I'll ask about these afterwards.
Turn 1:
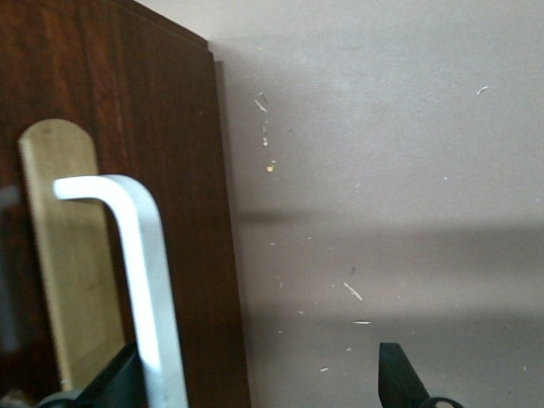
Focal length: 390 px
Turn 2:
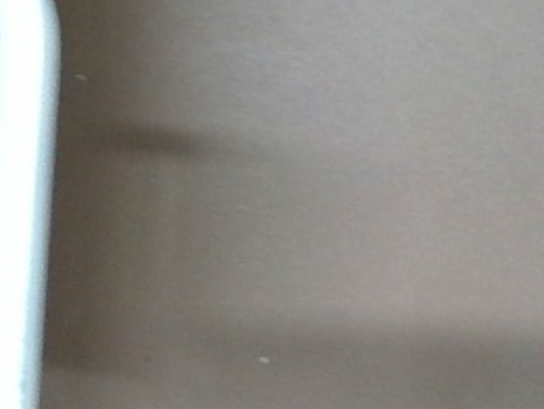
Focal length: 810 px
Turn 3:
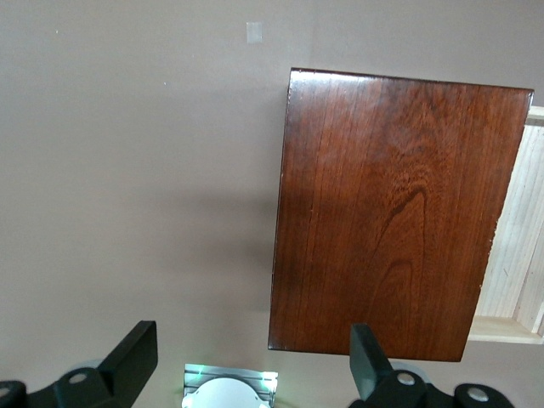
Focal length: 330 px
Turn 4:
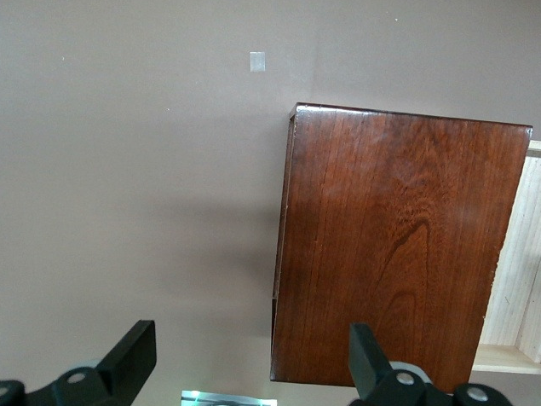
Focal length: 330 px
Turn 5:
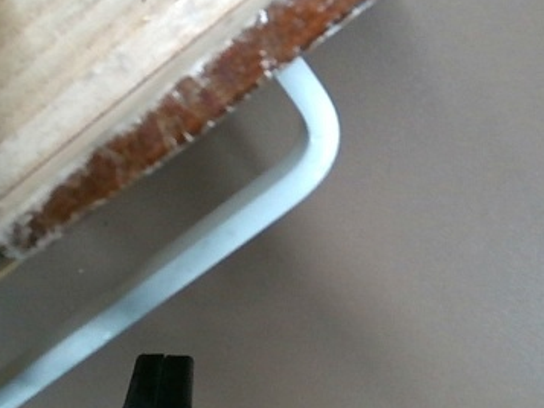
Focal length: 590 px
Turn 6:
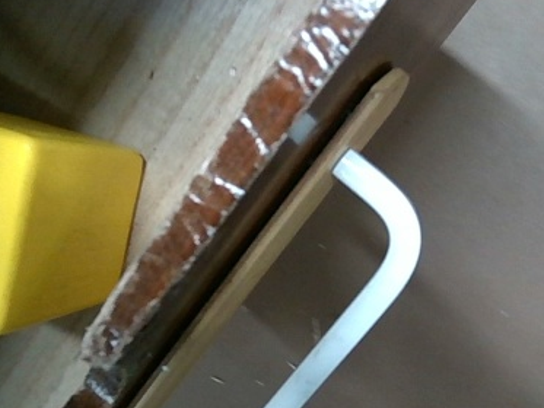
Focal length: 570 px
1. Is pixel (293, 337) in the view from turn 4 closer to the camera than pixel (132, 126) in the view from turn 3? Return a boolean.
true
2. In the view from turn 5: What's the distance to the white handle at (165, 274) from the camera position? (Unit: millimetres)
144 mm
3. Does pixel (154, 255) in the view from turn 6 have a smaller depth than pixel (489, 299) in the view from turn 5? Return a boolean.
true
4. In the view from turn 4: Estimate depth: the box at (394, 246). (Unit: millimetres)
380 mm
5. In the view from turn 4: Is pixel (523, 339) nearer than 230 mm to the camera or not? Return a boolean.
false
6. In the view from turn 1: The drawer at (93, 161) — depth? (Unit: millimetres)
160 mm
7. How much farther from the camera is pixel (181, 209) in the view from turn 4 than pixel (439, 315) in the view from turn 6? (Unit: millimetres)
314 mm
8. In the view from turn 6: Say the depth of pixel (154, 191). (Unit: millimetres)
186 mm
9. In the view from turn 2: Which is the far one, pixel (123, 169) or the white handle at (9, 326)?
pixel (123, 169)
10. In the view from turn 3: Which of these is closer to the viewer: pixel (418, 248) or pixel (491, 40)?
pixel (418, 248)
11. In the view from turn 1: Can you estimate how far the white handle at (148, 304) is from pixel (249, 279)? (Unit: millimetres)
164 mm
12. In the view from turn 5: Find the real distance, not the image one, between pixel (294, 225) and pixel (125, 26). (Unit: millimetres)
163 mm
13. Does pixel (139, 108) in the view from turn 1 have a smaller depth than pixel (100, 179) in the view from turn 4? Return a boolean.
true
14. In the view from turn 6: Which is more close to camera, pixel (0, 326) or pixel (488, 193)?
pixel (0, 326)
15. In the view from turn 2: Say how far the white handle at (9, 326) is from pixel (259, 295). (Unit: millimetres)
150 mm
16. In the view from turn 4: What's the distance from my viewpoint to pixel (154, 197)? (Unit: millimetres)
585 mm
